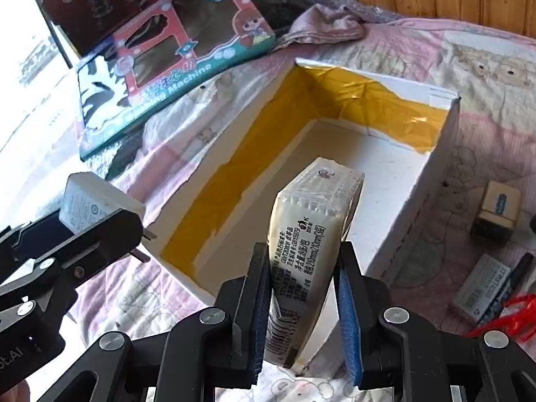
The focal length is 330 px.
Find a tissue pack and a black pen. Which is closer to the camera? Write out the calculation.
Tissue pack: at (309, 235), depth ~ 10.1 cm
Black pen: at (520, 273), depth ~ 28.5 cm
Comparison: 10.1 < 28.5
Closer: tissue pack
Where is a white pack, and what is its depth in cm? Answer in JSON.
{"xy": [482, 286], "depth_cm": 28.9}
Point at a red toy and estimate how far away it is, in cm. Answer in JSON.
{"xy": [528, 311], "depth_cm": 24.8}
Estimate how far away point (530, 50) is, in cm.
47.5
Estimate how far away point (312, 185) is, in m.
0.113
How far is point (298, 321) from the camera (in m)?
0.111
